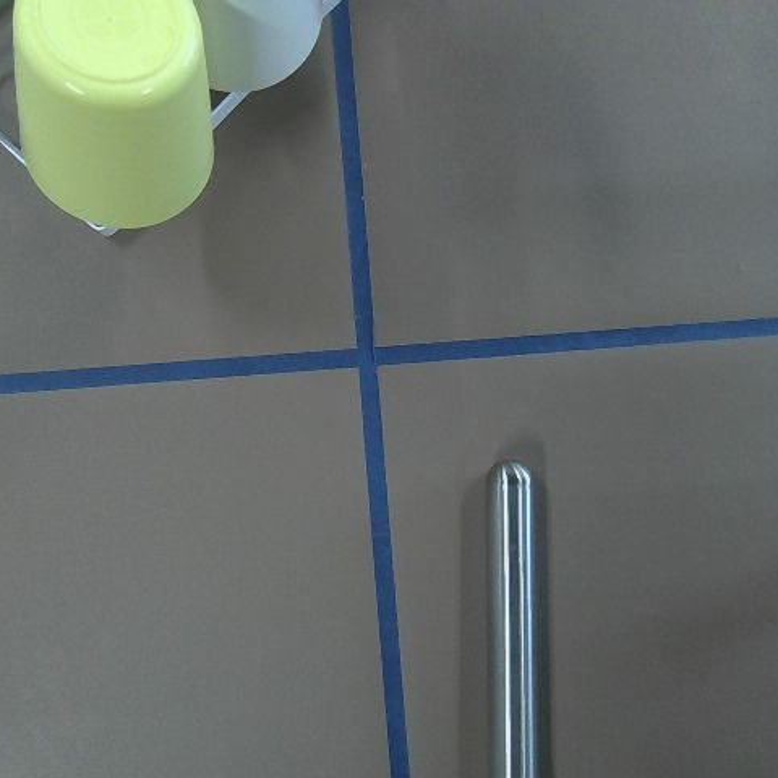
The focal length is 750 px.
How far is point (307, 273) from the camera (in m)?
0.393
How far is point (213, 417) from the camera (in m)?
0.389
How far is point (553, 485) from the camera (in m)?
0.399
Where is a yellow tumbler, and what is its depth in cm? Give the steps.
Pixel: (109, 72)
Edge pixels: (18, 114), (209, 114)
Span in pixels = 209 − 18 = 191 px
Physical span ≈ 6.5 cm
Distance = focal length × physical span ÷ span in pixels = 750 × 6.5 ÷ 191 = 25.5 cm
